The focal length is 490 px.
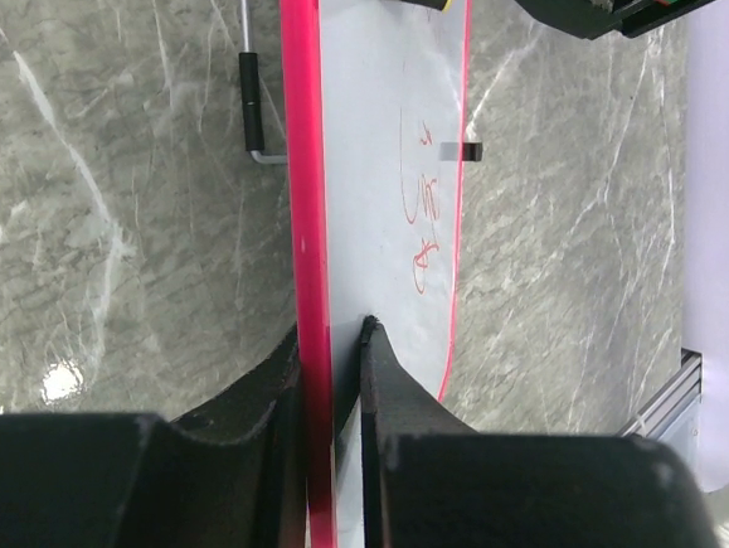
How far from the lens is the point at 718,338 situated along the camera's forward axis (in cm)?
72.1

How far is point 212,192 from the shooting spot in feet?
0.904

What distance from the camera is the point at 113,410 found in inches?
10.51

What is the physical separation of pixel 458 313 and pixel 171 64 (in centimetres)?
27.9

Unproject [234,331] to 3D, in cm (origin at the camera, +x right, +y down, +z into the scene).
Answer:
(-7.9, 3.5, 30.0)

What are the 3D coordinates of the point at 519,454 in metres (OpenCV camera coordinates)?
(0.011, 0.012, 0.034)

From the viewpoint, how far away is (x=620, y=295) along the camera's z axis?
572 mm

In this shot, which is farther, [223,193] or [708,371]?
[708,371]

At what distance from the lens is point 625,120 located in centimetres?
50.9

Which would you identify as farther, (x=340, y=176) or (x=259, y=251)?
(x=259, y=251)

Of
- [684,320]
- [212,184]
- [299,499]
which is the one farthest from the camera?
[684,320]

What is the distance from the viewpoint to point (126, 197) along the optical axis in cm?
25.1

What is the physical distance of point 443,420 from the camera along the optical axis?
7.8 centimetres

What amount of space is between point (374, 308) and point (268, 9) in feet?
0.684

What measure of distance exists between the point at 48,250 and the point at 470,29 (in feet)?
1.032

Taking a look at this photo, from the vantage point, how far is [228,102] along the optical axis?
0.272m

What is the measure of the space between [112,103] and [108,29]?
0.112 ft

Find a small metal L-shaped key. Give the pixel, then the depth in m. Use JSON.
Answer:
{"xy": [253, 101], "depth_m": 0.275}
